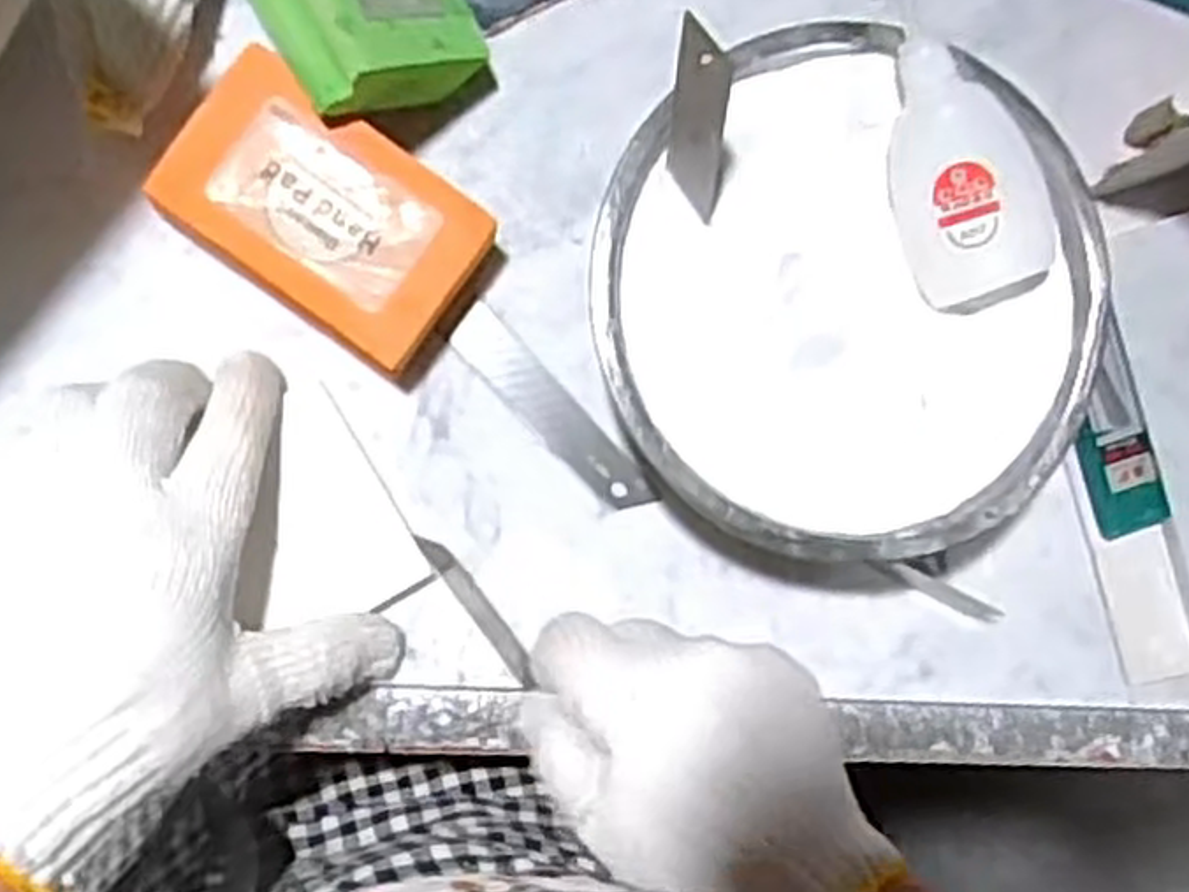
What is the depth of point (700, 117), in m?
0.370
